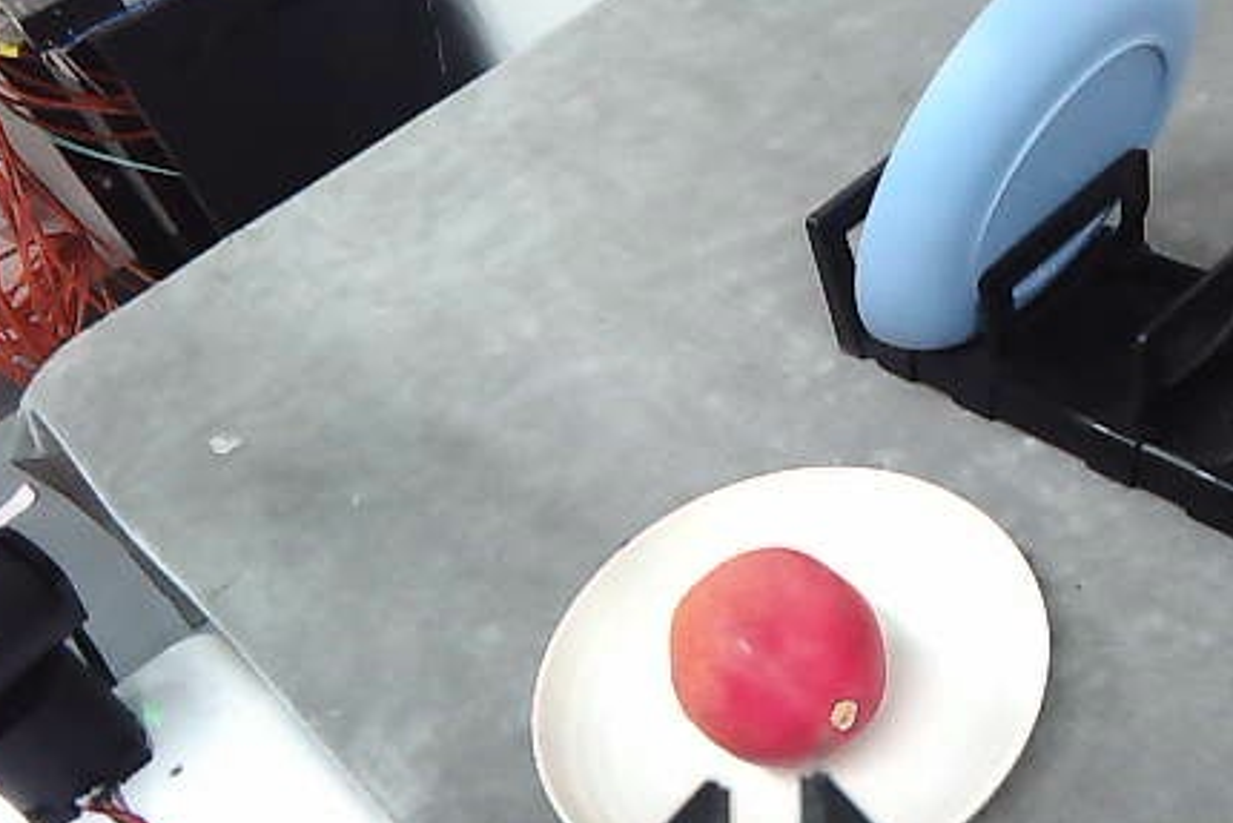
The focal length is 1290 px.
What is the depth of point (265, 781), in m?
0.554
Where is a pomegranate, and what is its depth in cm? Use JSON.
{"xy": [778, 643], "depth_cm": 44.5}
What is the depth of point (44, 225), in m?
2.011
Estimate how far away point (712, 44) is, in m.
0.926
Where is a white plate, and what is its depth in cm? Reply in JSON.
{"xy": [944, 574], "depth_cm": 51.8}
